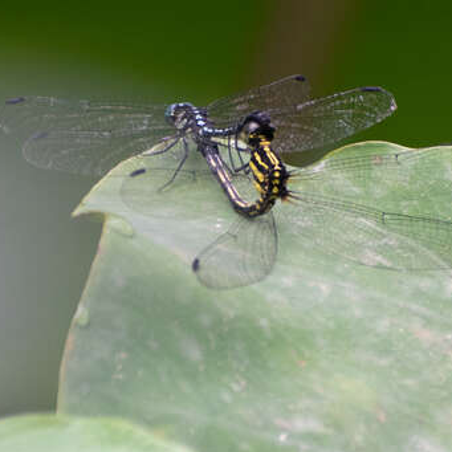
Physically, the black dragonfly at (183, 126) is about 56 millimetres in length.
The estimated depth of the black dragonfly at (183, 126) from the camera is 138 millimetres.
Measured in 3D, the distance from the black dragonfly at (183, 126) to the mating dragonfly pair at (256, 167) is 15 millimetres.
